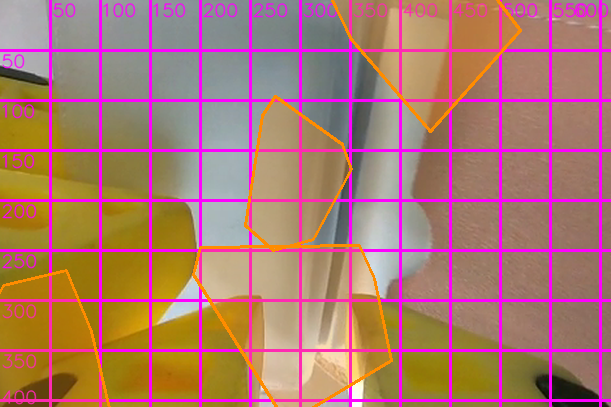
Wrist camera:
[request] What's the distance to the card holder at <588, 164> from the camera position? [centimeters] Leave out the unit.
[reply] 8.8
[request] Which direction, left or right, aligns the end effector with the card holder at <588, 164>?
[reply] right
